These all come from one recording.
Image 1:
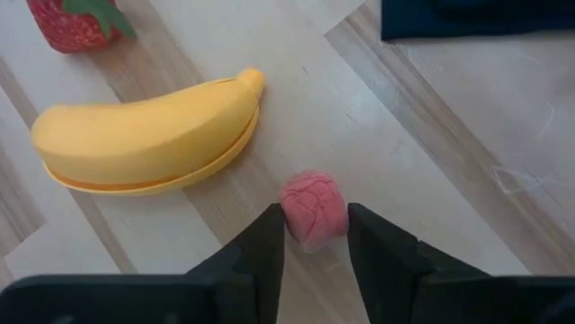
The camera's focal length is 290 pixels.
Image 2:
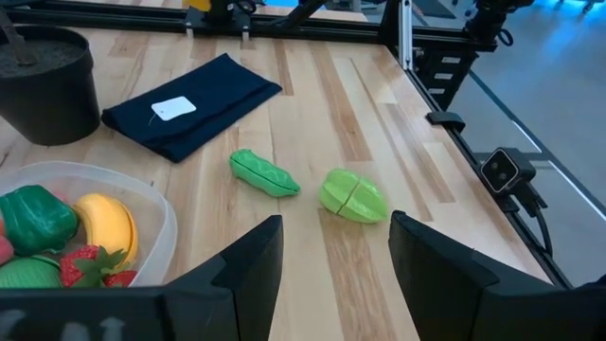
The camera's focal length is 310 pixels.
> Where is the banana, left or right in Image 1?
left
